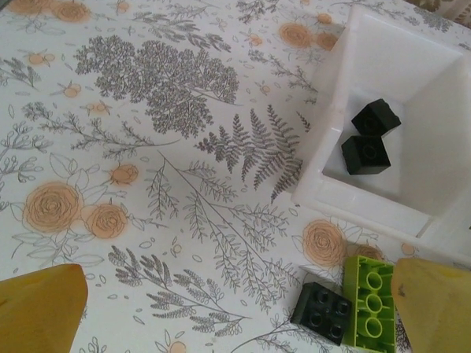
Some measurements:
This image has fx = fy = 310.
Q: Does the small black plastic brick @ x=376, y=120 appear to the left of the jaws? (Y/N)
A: N
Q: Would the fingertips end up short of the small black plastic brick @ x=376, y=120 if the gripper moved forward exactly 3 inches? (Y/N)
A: Y
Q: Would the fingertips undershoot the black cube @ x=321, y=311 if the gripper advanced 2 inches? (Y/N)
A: Y
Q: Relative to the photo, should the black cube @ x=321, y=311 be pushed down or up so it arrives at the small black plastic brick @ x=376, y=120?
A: up
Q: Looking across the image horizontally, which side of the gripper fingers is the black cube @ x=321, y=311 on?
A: right
